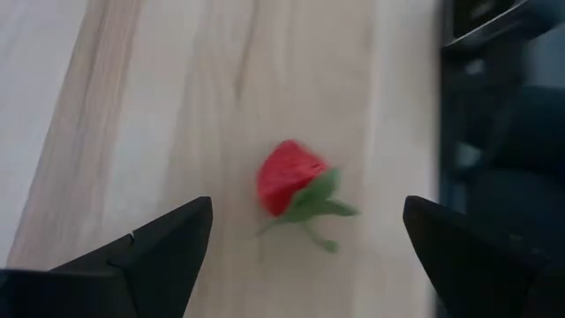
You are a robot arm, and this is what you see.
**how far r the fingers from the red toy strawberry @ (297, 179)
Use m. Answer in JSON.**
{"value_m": 0.013}

